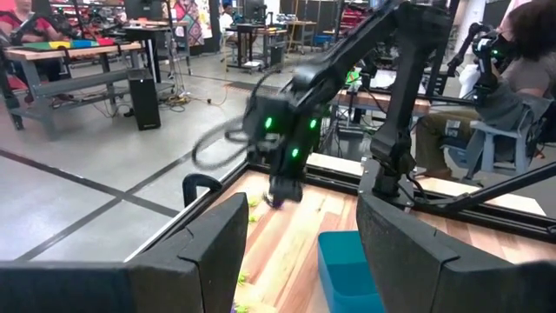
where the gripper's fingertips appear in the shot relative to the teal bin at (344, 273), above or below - above
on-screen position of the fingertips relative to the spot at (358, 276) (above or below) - above
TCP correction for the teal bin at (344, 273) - right by 10.0 cm / down by 29.6 cm
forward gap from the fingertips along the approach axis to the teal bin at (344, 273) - 29.2 cm
